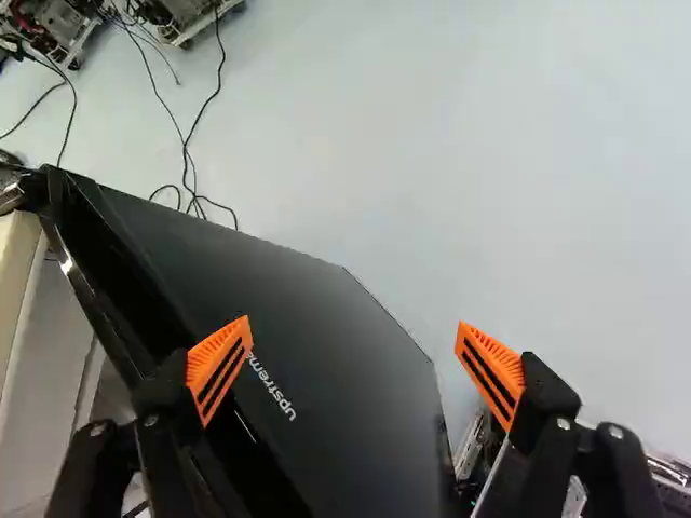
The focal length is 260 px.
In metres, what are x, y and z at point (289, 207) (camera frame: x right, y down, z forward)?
(-0.268, -0.250, 1.039)

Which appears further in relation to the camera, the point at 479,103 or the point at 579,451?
the point at 479,103

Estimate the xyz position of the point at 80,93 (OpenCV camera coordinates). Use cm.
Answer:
(-163.5, -104.7, 145.3)

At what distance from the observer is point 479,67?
906 millimetres

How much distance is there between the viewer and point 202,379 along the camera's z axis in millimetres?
123

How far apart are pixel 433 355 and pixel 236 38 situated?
1.636 metres

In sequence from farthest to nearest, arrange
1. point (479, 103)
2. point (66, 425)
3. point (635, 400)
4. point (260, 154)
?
1. point (260, 154)
2. point (479, 103)
3. point (635, 400)
4. point (66, 425)

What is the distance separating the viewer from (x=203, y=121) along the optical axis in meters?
1.193

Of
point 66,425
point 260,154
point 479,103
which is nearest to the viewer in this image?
point 66,425

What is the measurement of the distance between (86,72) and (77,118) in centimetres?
29.8

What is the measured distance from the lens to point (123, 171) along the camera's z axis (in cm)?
129.1

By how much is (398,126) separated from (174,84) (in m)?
1.177

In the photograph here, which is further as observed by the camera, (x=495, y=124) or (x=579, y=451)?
(x=495, y=124)

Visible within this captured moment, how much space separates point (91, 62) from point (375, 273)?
2.146 meters

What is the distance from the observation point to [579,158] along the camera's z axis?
80.5 centimetres

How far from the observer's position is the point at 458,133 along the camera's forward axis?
35.60 inches

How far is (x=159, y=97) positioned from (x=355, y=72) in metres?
1.032

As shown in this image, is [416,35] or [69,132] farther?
[69,132]

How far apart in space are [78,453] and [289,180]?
3.502 ft

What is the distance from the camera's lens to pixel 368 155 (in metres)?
0.978

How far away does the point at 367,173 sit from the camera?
38.29 inches

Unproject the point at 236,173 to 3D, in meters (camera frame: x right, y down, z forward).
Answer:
(-0.520, -0.421, 1.120)

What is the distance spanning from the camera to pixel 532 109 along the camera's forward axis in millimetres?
851
